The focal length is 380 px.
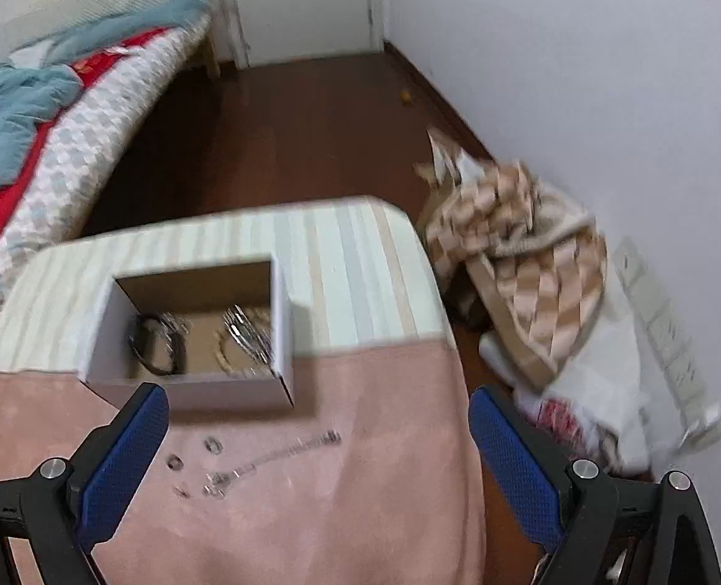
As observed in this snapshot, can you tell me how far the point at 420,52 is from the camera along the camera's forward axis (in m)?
1.604

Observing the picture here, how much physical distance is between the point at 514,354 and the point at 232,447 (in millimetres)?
524

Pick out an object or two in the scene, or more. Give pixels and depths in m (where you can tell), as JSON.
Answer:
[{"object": "thin silver necklace", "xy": [284, 455]}, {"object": "black band", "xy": [153, 349]}, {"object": "silver chain", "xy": [249, 334]}, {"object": "open cardboard box", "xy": [190, 392], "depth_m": 0.282}]

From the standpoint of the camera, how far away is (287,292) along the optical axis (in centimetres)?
39.6

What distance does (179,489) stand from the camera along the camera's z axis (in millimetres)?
274

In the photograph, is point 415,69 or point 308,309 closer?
point 308,309

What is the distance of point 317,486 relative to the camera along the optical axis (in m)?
0.285

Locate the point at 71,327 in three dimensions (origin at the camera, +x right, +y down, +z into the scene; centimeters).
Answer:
(-35.0, 4.6, 37.0)

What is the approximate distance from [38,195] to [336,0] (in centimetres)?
204.0

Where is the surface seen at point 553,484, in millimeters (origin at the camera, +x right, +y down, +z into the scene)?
(42, 41, 67)

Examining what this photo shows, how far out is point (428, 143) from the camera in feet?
4.545

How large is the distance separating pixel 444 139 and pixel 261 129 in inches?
34.20

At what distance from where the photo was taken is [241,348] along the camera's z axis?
1.179 ft

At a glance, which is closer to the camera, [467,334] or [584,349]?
[584,349]

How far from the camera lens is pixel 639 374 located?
582 millimetres

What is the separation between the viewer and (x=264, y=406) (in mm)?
319

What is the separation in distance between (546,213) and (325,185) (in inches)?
28.43
